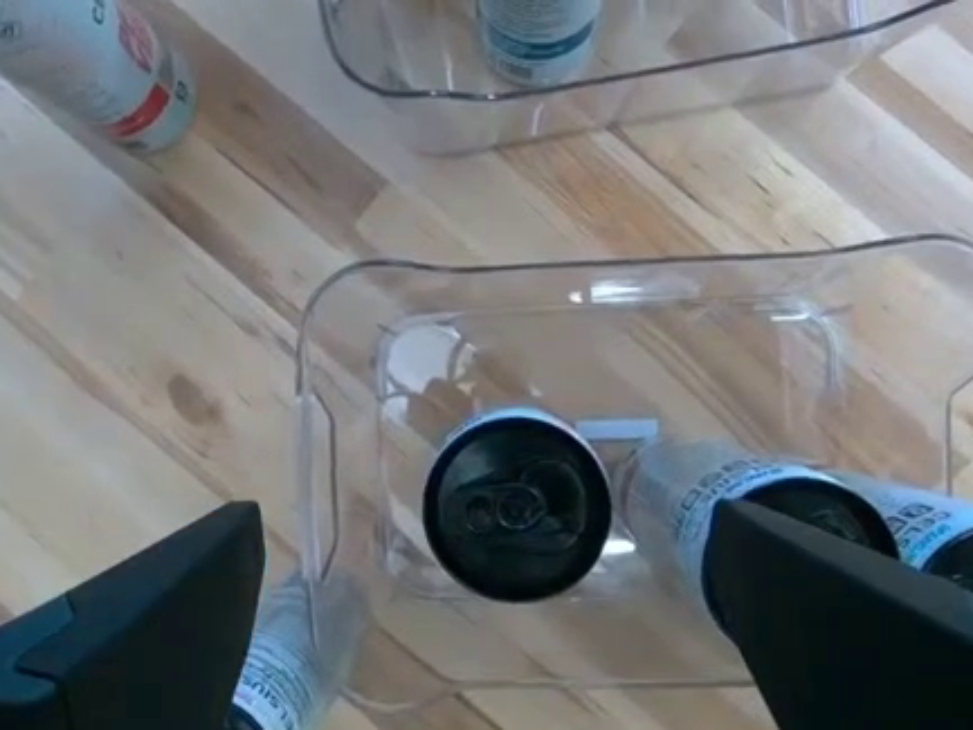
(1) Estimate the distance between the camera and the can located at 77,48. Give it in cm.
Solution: 27.4 centimeters
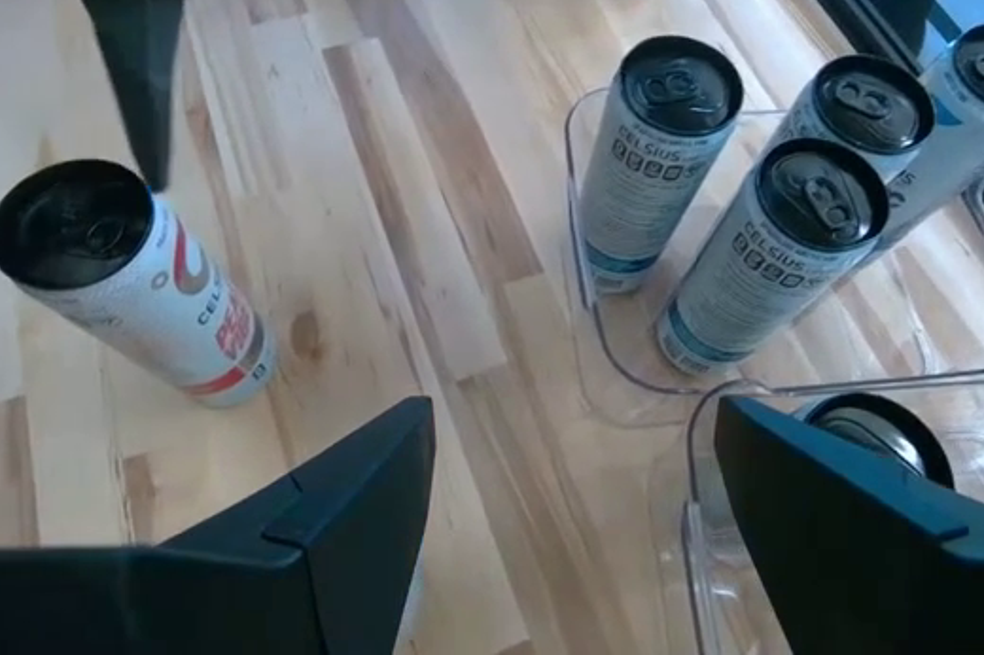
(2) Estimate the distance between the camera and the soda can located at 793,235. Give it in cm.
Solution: 23.5 centimeters
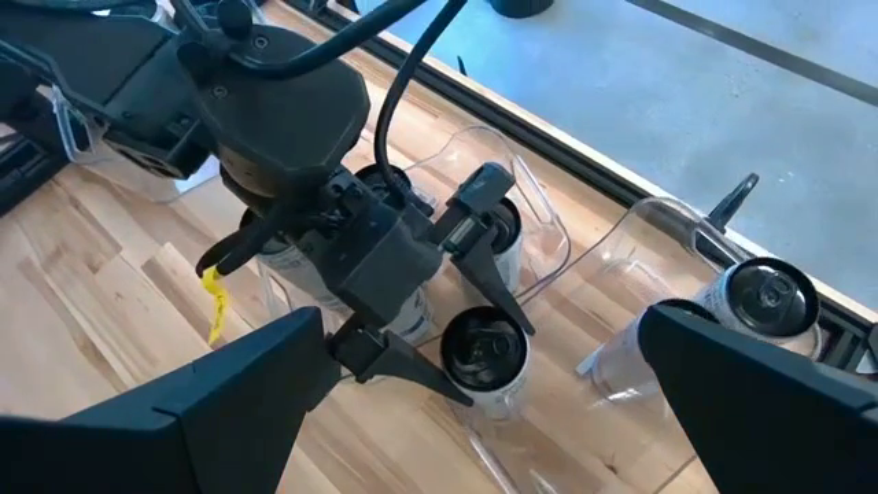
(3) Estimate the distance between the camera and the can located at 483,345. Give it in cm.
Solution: 27.8 centimeters
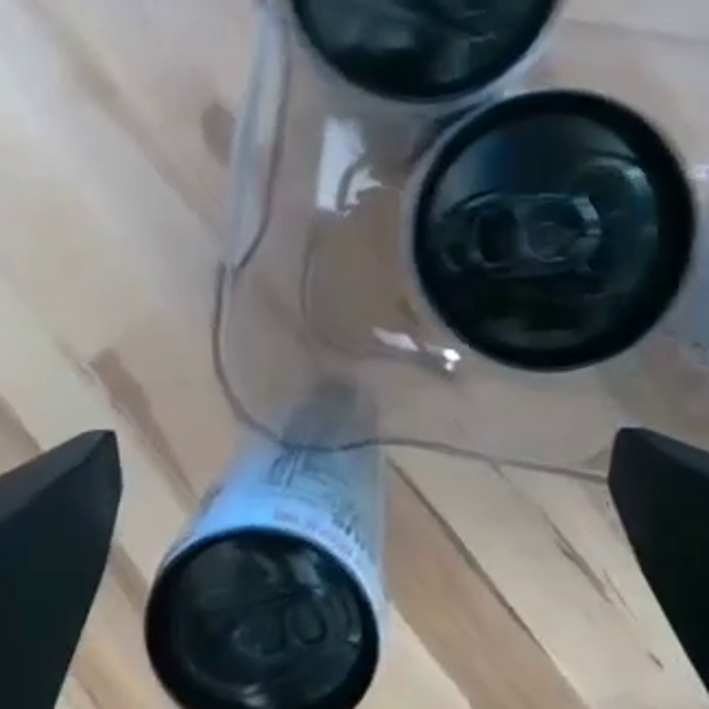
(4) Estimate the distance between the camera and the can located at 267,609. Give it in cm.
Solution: 16.3 centimeters
